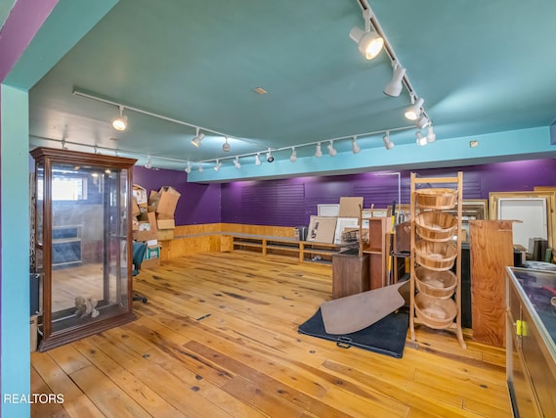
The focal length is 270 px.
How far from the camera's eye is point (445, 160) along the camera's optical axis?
4.24 meters

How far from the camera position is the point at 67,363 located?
2526mm

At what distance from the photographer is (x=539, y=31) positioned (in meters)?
1.65

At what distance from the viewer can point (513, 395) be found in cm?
173

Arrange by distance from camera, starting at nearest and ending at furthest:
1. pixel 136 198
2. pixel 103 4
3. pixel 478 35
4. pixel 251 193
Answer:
pixel 103 4
pixel 478 35
pixel 136 198
pixel 251 193

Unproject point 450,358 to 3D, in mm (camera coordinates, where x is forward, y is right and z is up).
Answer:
(2424, 1606, -1385)

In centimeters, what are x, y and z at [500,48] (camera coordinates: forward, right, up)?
(184, 158, 113)

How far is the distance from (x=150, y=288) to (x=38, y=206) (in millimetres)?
2313

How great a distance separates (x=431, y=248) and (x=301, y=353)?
1709mm

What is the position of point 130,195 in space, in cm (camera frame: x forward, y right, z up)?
(347, -186, 17)

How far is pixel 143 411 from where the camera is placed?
1.90 m

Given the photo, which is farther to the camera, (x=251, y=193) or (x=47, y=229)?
(x=251, y=193)

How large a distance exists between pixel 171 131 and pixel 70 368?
300cm

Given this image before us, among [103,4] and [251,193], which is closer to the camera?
[103,4]

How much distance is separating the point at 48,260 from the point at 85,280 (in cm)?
90

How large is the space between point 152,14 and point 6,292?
179cm

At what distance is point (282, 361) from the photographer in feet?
8.10

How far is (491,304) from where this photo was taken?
2.64m

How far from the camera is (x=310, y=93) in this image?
105 inches

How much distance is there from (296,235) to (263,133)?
3391 millimetres

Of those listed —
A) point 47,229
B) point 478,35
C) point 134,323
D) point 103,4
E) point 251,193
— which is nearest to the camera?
point 103,4

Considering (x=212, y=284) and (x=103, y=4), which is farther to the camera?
(x=212, y=284)

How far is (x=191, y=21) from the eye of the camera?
164 centimetres
